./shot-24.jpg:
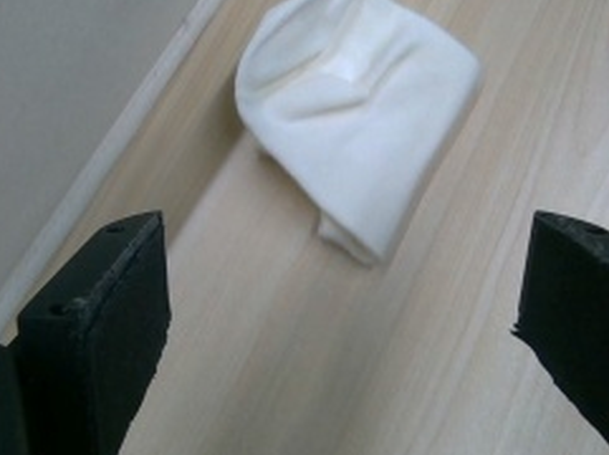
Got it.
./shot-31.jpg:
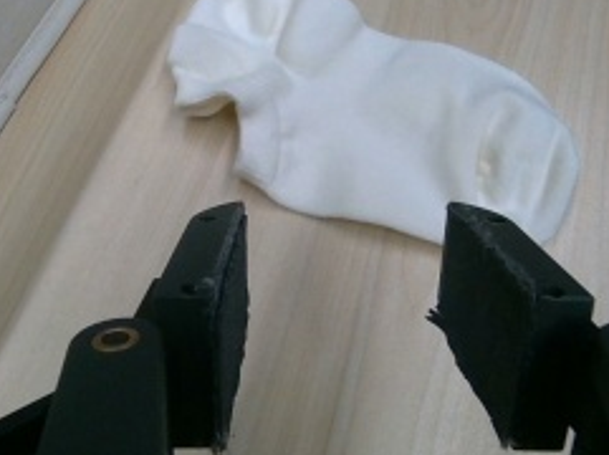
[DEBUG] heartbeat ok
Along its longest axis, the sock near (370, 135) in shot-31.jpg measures 0.153 m.
